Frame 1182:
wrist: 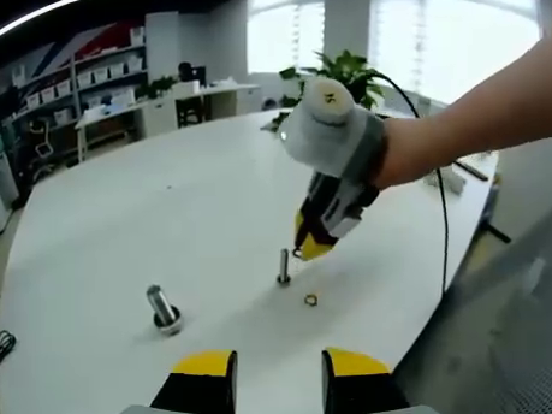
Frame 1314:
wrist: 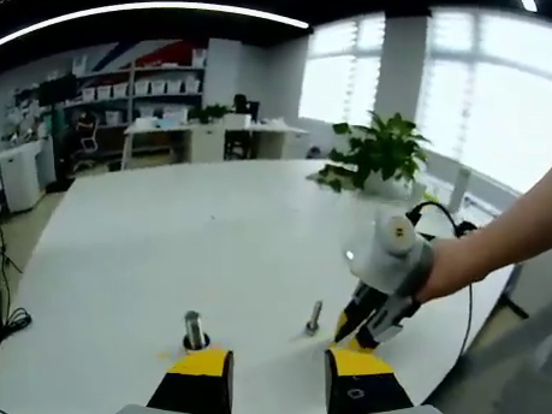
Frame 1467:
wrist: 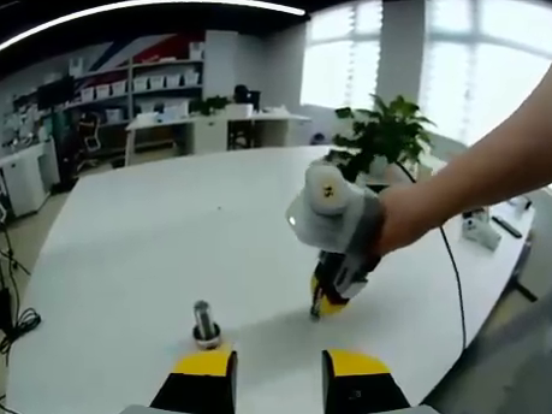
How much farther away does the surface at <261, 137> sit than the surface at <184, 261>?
343.9 centimetres
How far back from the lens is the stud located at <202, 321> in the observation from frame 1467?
26.3 centimetres
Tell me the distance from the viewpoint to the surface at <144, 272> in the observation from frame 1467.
39.9 centimetres
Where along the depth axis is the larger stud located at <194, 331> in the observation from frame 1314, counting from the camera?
25.8 centimetres
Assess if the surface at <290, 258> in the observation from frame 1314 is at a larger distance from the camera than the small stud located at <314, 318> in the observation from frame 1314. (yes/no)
yes
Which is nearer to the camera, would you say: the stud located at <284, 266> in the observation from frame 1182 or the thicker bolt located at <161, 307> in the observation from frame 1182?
the thicker bolt
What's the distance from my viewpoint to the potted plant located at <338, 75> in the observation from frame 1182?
89.9 centimetres
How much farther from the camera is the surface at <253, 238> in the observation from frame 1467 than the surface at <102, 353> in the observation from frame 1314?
28.2 centimetres
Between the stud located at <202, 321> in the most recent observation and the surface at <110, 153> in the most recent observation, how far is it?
483.3 centimetres
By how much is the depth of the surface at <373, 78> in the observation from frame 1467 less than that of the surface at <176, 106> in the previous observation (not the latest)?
188.8 centimetres
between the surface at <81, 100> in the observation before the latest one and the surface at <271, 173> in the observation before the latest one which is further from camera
the surface at <81, 100> in the observation before the latest one
